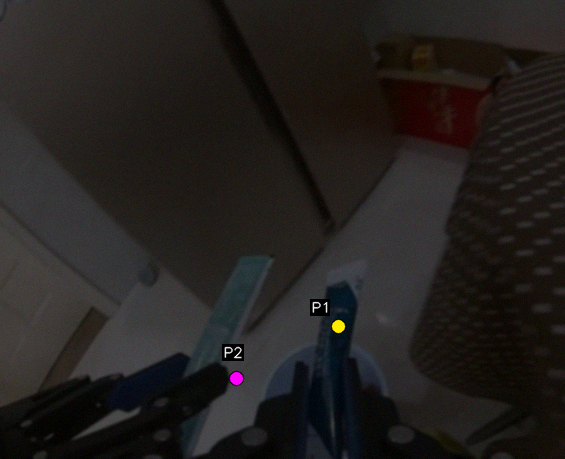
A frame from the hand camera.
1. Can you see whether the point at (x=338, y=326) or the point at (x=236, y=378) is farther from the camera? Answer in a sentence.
My answer is the point at (x=236, y=378).
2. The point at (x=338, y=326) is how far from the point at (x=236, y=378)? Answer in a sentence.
My estimate is 35.0 inches.
